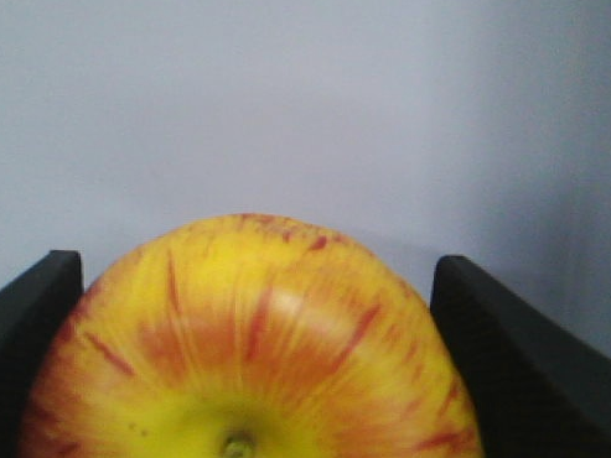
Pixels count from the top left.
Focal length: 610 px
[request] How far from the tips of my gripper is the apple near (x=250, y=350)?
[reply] From the end effector fingertips to the apple near (x=250, y=350) it is 3.4 centimeters.
